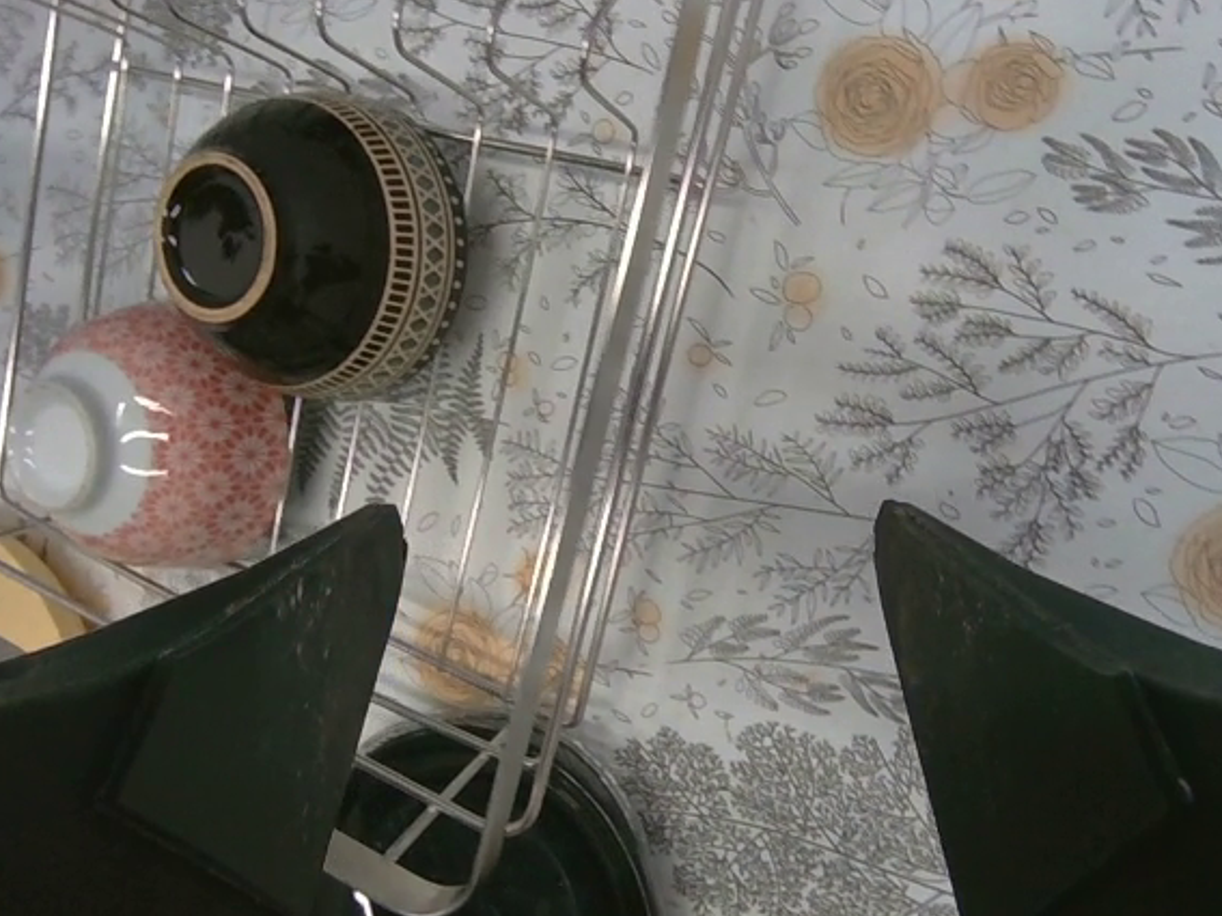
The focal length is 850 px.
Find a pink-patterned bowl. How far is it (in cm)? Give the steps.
Pixel: (143, 442)
Edges: (47, 363), (263, 535)
Apparent size = √((263 − 47)² + (535 − 363)²) = 276 px
Actual size ≈ 10.1 cm
Distance from the camera = focal length × actual size ÷ apparent size = 850 × 10.1 ÷ 276 = 31.1 cm
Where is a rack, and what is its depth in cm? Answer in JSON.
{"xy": [192, 33], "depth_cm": 37.9}
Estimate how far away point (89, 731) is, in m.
0.066
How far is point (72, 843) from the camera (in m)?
0.065
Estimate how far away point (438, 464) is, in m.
0.345
